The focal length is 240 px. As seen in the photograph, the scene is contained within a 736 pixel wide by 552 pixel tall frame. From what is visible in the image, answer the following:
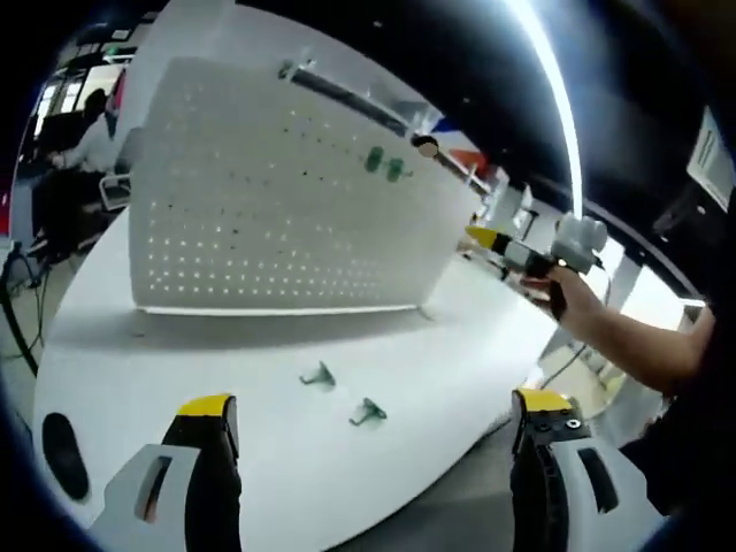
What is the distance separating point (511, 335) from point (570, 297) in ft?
2.359

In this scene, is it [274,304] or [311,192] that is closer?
[311,192]

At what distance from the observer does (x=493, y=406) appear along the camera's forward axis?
0.424 m

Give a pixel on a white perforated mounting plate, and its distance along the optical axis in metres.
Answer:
(276, 219), 0.331 metres

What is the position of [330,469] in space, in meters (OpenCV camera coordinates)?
(-0.048, 0.217, 0.218)

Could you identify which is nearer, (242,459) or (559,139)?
(242,459)

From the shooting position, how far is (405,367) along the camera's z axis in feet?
1.471

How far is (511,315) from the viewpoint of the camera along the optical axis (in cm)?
108.9

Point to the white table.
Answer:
(150, 357)

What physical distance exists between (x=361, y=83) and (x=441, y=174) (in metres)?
2.852

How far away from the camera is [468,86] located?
219.9 cm

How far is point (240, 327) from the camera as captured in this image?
0.357 m

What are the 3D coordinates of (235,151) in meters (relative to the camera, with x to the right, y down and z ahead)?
(-0.172, -0.164, 0.240)

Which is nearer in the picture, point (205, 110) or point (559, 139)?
point (205, 110)

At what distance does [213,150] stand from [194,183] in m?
0.048

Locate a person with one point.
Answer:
[99,145]

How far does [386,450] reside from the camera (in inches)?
10.65

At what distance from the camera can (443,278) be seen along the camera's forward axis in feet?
3.679

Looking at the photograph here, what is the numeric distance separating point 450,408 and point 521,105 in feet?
11.350

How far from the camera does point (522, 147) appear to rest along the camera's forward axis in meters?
3.048
